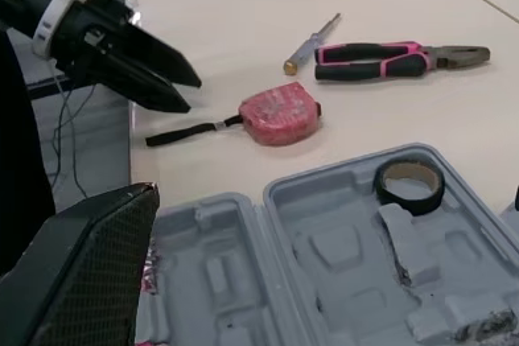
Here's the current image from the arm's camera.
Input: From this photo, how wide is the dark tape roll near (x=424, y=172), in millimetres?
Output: Somewhere near 42 mm.
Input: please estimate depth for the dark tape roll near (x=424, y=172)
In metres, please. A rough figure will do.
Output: That's 0.33 m.
